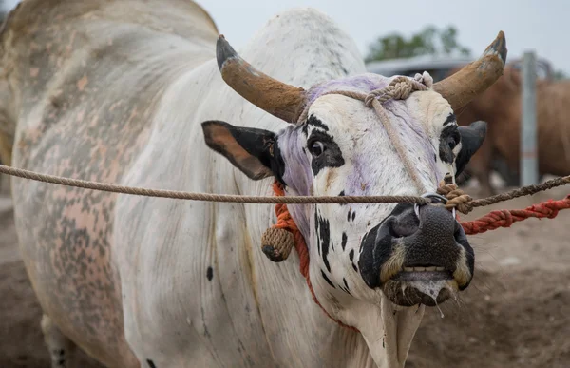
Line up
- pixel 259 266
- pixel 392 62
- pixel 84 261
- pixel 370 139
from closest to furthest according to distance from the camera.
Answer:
pixel 370 139 < pixel 259 266 < pixel 84 261 < pixel 392 62

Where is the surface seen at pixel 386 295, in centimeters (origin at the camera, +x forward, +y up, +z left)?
(215, -31, -28)

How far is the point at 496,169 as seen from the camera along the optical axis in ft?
37.3

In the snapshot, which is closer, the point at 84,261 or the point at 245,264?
the point at 245,264

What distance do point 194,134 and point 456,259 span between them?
1.39m

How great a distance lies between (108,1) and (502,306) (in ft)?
10.0

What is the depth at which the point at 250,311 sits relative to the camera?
2875 millimetres

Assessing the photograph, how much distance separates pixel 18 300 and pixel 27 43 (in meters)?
2.09

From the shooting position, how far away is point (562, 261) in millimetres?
5750

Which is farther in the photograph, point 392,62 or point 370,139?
point 392,62

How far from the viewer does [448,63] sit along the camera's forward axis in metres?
12.7

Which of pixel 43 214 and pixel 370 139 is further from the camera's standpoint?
pixel 43 214

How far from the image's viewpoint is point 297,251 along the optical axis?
2.67 meters

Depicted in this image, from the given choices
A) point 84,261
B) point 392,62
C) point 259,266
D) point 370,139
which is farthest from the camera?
point 392,62

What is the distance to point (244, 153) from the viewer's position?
2.67 metres

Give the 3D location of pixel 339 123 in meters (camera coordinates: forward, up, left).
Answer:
(2.30, 0.18, -0.16)

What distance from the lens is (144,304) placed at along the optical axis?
9.87 ft

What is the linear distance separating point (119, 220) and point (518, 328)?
104 inches

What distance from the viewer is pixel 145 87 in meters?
3.81

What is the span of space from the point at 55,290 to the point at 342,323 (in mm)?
1774

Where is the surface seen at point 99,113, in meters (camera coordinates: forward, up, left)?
(3.88, 0.35, 0.93)

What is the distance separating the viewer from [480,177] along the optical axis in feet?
32.9

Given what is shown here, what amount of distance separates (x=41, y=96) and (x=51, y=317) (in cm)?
122
